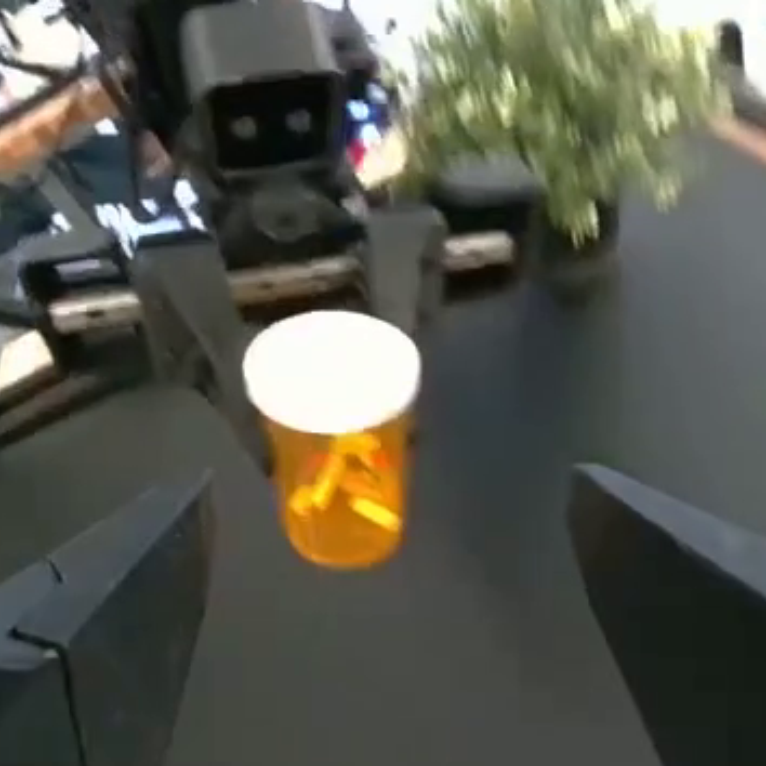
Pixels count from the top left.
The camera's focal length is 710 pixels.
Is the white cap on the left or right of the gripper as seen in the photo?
Left
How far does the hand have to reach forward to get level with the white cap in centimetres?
Approximately 8.5 cm
